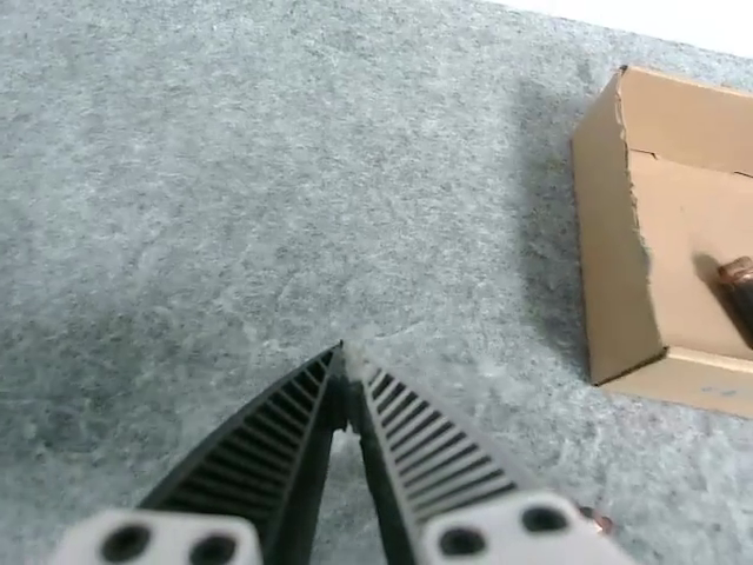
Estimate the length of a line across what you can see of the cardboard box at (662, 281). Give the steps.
Physical size ≈ 15.6 cm
Edges: (662, 73), (662, 400)
Apparent size = 400 - 73 = 327 px
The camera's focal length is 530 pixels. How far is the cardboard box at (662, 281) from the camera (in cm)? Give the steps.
Depth = focal length · physical size / apparent size = 530 · 15.6 / 327 = 25.3 cm
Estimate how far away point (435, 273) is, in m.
0.25
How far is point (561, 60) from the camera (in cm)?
33.3
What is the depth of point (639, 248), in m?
0.21
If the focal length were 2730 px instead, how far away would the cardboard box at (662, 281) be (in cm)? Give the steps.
Depth = focal length · physical size / apparent size = 2730 · 15.6 / 327 = 130.2 cm
